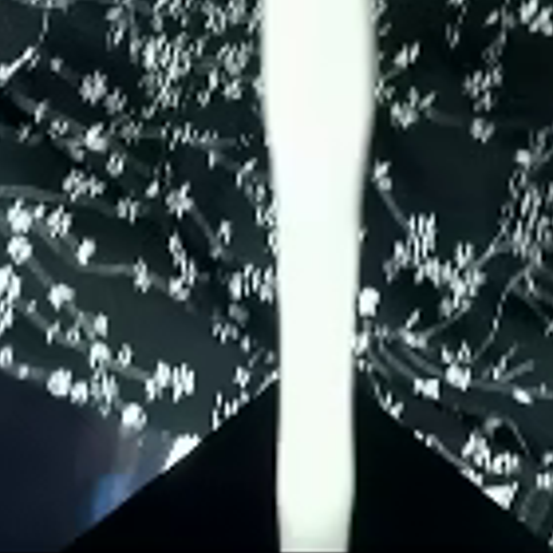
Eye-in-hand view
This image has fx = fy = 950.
1. Depth reading at the spot at pixel [159, 258] in millimeters?
295mm.
2. What is the Euclidean distance between the spot at pixel [159, 258] and the spot at pixel [120, 195] in millimeters?
23mm.
3. does the camera sit more than 600mm from the spot at pixel [444, 290]
Reply YES or NO.
NO.
4. depth of the spot at pixel [400, 270]
[millimeters]
270mm.
